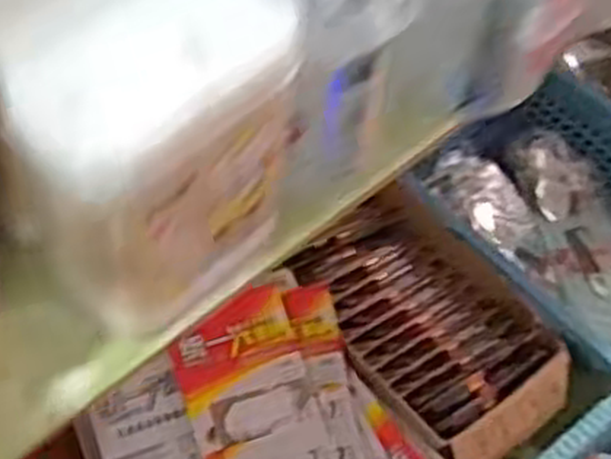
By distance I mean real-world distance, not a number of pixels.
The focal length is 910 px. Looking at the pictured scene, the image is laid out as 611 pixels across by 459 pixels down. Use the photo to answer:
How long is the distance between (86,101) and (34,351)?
0.254ft

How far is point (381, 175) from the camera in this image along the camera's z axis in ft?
0.952

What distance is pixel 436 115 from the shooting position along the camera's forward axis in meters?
0.291

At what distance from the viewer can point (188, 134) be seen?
0.190 m

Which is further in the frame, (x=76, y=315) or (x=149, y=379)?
(x=149, y=379)

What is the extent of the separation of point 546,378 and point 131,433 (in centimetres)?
32.2

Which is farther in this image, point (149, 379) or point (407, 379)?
point (407, 379)

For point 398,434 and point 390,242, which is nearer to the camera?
point 398,434

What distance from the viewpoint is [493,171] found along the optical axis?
34.34 inches

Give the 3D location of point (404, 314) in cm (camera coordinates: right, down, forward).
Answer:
(7.9, 6.9, 76.1)

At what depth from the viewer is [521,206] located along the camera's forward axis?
2.824 feet

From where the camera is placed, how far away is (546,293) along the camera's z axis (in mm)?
811

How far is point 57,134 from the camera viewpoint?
18.5cm

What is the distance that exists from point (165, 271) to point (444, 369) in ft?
1.783

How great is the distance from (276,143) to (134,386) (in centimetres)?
42.3

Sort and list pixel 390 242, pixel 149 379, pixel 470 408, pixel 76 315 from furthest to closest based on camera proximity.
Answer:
pixel 390 242
pixel 470 408
pixel 149 379
pixel 76 315

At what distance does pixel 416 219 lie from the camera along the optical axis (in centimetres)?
79.0

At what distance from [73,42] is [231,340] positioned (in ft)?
1.484

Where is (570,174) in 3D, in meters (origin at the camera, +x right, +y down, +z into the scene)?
(0.234, -0.048, 0.867)

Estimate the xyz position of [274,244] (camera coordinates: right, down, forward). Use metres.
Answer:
(-0.009, 0.004, 0.261)

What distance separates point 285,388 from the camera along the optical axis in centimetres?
63.3

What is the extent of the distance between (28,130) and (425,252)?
0.617 m

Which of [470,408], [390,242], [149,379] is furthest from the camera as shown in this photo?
[390,242]
